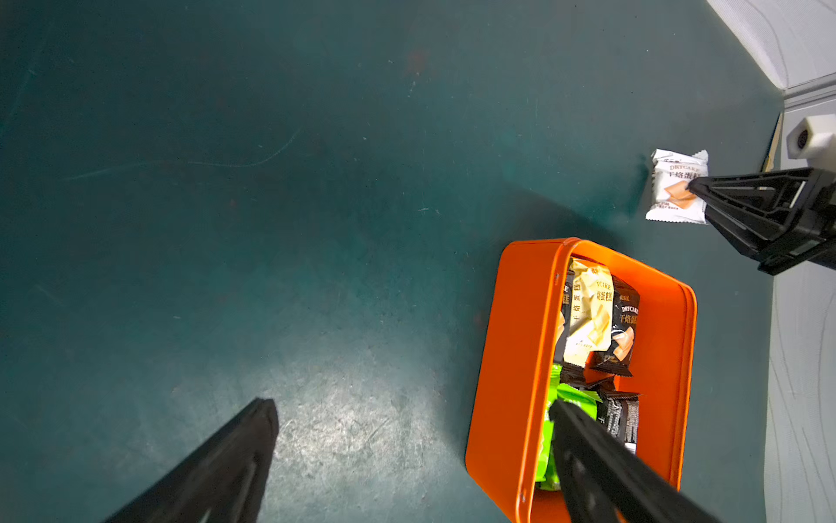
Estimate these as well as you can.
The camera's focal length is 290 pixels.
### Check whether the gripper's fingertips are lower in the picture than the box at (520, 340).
Yes.

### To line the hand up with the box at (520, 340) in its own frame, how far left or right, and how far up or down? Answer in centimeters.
Move the gripper 7.2 centimeters right and 5.0 centimeters down.

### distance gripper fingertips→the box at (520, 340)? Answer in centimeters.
Around 12.6 centimeters to the box at (520, 340).

